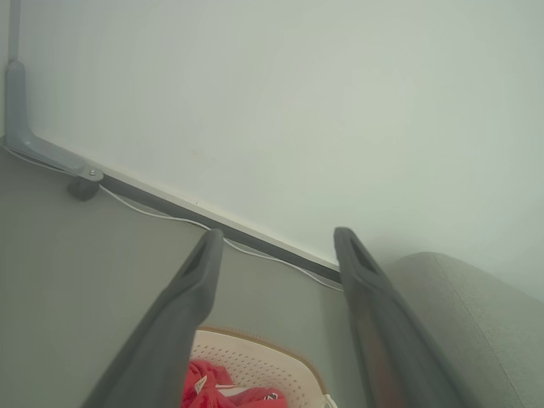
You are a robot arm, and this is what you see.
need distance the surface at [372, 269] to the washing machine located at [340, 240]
The camera can't see the washing machine from here.
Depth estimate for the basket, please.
It's about 466 mm away.
